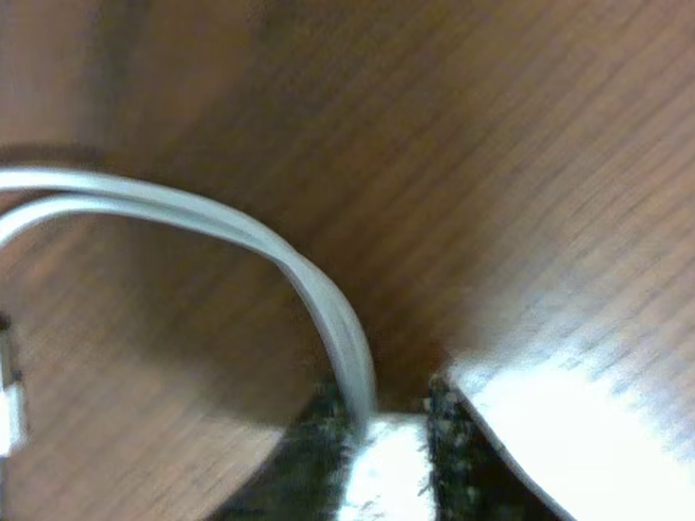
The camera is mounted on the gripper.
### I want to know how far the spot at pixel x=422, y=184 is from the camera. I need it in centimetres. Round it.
~9 cm

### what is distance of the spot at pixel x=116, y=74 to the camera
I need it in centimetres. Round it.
~9 cm

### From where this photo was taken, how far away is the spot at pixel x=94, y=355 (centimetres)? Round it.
~10 cm

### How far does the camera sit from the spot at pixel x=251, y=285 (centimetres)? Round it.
~9 cm

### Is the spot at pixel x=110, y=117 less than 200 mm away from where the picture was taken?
yes

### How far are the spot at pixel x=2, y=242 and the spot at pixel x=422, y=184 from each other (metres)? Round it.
~0.08 m

